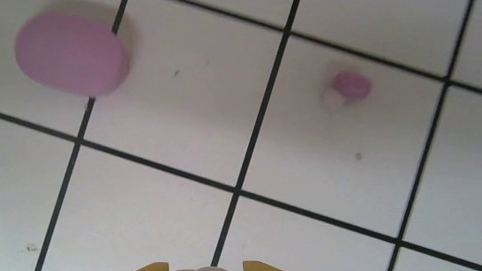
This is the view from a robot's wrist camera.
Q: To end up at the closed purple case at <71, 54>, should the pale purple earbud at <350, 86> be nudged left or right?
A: left
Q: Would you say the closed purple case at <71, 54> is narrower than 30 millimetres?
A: Nope
